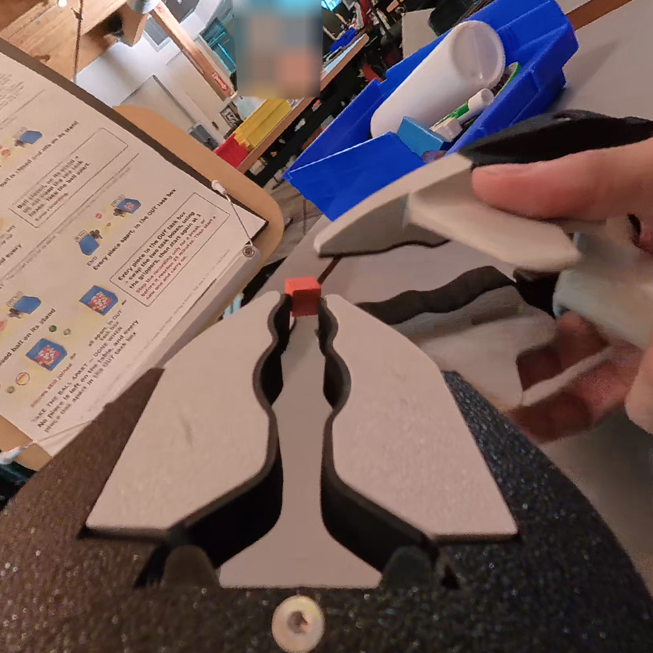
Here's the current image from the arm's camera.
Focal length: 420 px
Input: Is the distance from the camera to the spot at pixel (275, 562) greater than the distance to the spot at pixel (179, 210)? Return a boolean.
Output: false
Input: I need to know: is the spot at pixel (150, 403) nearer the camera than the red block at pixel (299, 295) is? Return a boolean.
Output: true
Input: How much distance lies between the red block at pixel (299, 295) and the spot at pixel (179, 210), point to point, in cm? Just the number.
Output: 33.9
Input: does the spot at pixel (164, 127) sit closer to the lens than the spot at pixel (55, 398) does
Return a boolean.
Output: false
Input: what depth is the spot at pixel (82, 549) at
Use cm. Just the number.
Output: 5.8
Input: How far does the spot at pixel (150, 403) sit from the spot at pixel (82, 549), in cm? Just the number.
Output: 3.0
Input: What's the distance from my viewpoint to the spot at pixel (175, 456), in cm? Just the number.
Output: 7.2
